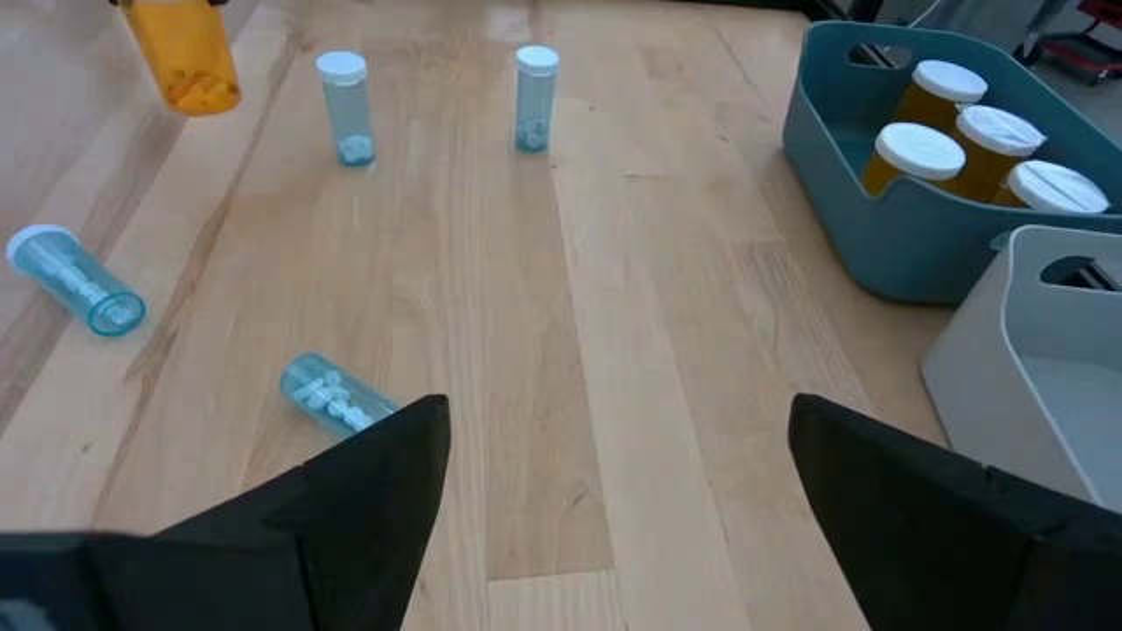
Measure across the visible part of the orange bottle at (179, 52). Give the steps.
Real size ≈ 4.1 cm
Endpoints: (150, 66), (225, 31)
Size in the image = sqrt((225 - 150)^2 + (66 - 31)^2) = 83 px
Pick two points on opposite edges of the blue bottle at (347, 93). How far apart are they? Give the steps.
Real size ≈ 6.5 cm
Endpoints: (338, 52), (364, 164)
Size in the image = sqrt((364 - 338)^2 + (164 - 52)^2) = 115 px
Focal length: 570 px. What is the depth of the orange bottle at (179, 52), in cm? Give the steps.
Distance from the camera = focal length * real size / size in the image = 570 * 4.1 / 83 = 28.2 cm
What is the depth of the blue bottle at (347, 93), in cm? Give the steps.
Distance from the camera = focal length * real size / size in the image = 570 * 6.5 / 115 = 32.2 cm
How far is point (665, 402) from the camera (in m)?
0.264
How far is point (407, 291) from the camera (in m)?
0.291
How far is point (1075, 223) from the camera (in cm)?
26.2
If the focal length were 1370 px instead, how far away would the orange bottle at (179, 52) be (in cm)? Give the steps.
Distance from the camera = focal length * real size / size in the image = 1370 * 4.1 / 83 = 67.7 cm
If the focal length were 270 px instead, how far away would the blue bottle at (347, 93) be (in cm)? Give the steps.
Distance from the camera = focal length * real size / size in the image = 270 * 6.5 / 115 = 15.3 cm
